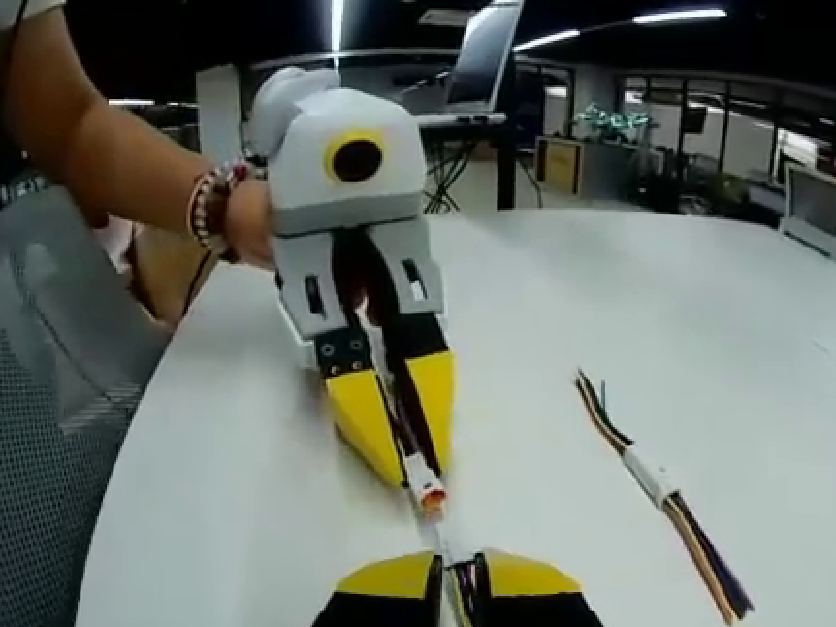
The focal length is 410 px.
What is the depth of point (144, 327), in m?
0.268
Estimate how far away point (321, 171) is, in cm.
15.9
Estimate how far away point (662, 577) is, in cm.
13.2
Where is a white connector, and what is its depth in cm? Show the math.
Location: (427, 494)
Opposite edges: (409, 456), (437, 512)
Span in the image = sqrt((437 - 409)^2 + (512 - 456)^2) = 63 px
Actual span: about 2.5 cm
Distance from the camera = focal length * actual span / span in the image = 410 * 2.5 / 63 = 16.3 cm
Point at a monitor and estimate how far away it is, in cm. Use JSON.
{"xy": [487, 39], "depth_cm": 51.7}
